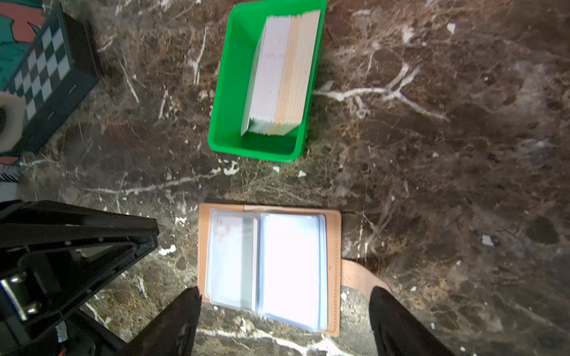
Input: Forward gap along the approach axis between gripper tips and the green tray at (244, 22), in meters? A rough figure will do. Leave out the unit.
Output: 0.18
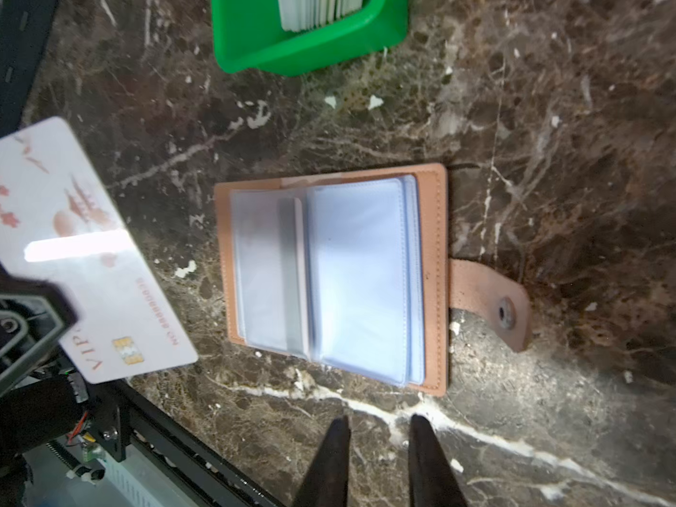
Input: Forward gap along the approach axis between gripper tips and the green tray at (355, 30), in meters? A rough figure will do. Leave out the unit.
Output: 0.08
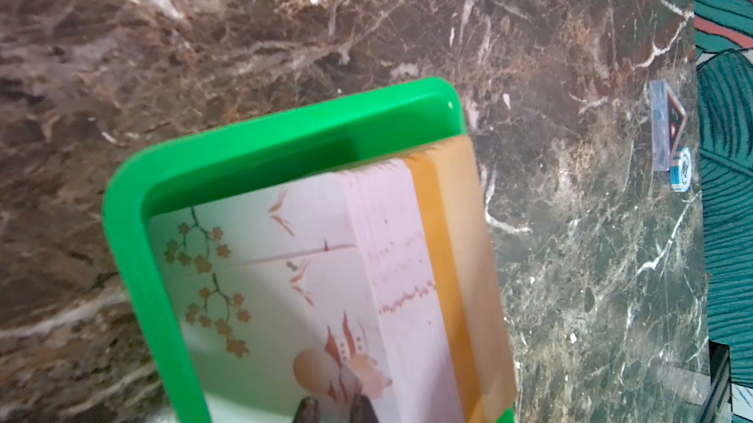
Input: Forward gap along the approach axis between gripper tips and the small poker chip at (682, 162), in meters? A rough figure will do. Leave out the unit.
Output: 0.26
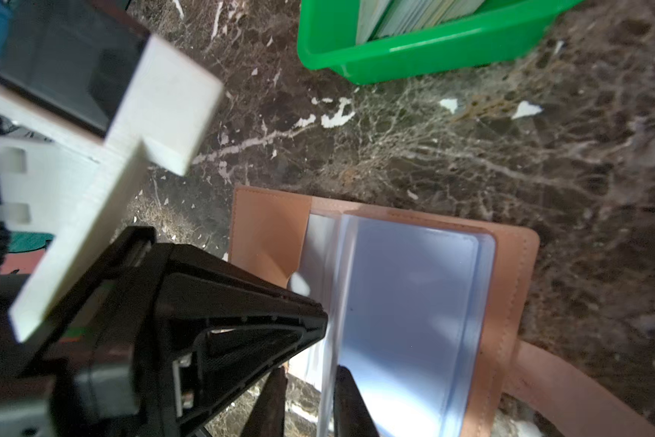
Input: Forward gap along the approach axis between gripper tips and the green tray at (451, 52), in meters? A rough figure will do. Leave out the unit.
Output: 0.06
